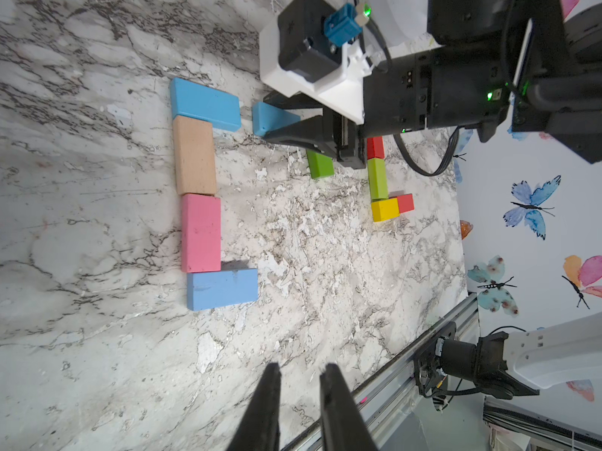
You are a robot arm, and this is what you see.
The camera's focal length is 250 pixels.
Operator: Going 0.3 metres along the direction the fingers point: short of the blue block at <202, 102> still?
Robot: No.
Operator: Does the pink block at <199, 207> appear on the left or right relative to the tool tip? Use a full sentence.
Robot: To grasp the pink block at <199, 207>, the jaws have to slide left.
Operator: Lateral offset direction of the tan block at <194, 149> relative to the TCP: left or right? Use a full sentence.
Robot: Relative to my fingers, the tan block at <194, 149> is on my left.
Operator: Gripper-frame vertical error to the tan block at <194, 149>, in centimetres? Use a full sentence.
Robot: The TCP, moving up or down in the tool frame to center on the tan block at <194, 149>, needs to go 4.8 centimetres up.
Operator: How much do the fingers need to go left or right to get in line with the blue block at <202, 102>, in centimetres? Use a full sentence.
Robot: The lateral move that lines the hand up with the blue block at <202, 102> is 8.5 centimetres left.
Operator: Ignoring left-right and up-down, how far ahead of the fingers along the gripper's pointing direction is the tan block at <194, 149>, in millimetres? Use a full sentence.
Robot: The along-axis distance from the fingertips to the tan block at <194, 149> works out to 157 millimetres.
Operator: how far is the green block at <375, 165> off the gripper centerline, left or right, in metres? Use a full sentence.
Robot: With respect to the gripper tips, the lateral displacement of the green block at <375, 165> is 0.120 metres right.
